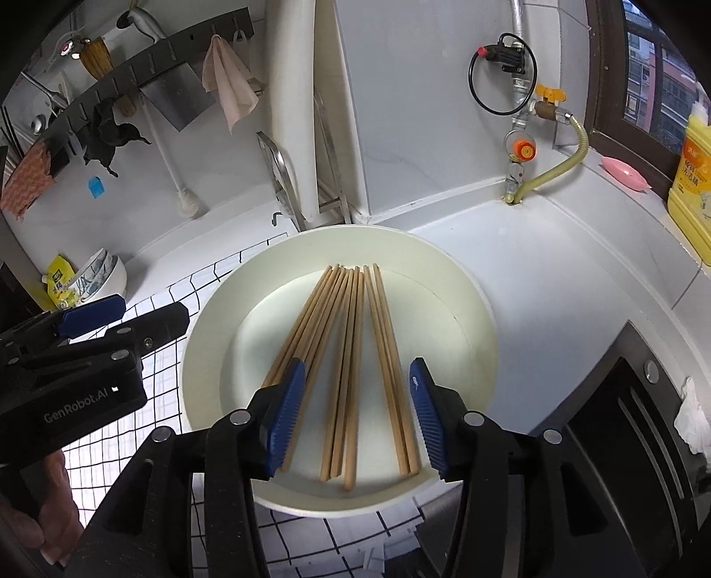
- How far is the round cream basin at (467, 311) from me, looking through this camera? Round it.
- 0.25 metres, roughly.
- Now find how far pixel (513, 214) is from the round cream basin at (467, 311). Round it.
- Best guess: 0.29 metres.
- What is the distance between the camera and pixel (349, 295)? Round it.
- Around 0.31 metres.
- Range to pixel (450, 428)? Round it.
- 0.07 metres, roughly.
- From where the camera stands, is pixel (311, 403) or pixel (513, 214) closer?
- Pixel (311, 403), it seems.
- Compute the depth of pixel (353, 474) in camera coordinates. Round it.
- Close to 0.20 metres.
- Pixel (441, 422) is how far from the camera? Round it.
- About 0.08 metres from the camera.
